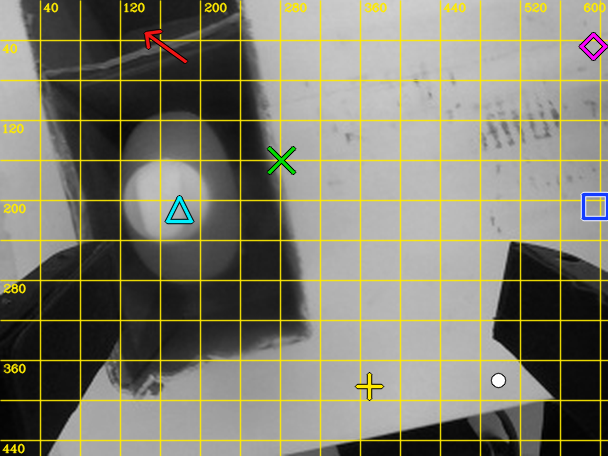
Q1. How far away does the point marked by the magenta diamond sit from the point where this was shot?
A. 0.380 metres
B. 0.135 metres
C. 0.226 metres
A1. A

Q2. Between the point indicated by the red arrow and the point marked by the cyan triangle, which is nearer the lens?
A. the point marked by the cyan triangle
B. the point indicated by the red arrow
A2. A

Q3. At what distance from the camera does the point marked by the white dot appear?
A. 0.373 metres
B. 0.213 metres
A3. A

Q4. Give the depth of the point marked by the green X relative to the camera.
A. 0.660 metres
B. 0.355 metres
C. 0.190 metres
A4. B

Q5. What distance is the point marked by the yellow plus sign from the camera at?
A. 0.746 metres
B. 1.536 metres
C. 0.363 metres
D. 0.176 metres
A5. C

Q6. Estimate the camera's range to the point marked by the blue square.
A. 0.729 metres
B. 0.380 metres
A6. B

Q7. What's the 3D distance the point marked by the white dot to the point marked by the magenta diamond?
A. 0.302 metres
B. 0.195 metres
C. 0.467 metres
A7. A

